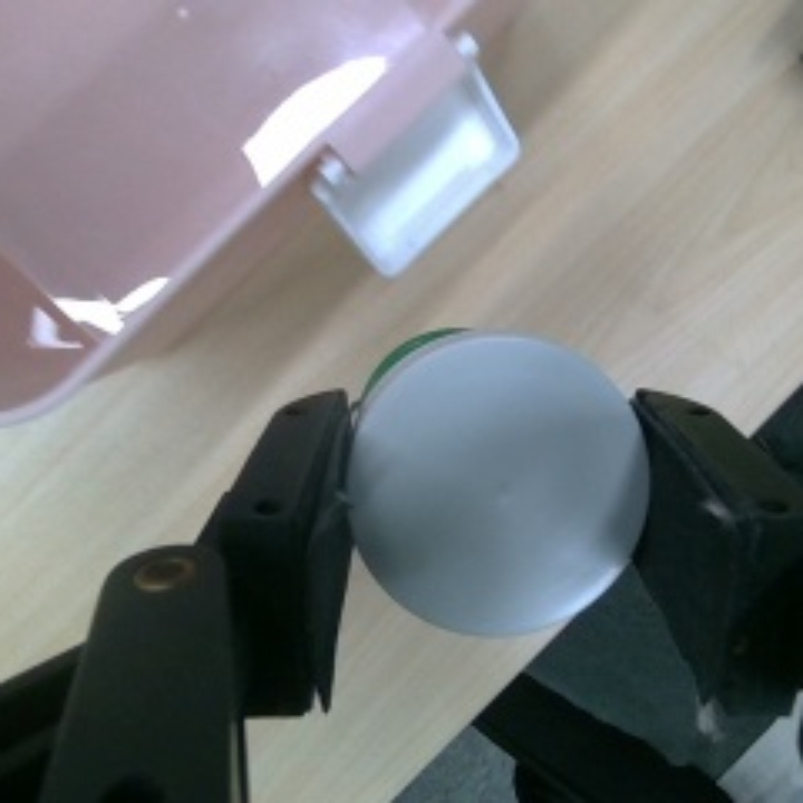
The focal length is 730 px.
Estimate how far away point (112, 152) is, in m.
0.25
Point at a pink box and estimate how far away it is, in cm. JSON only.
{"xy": [15, 172], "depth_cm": 24.4}
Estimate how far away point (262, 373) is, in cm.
26.9
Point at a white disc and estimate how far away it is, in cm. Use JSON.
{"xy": [496, 466], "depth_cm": 8.9}
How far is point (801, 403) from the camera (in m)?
0.41
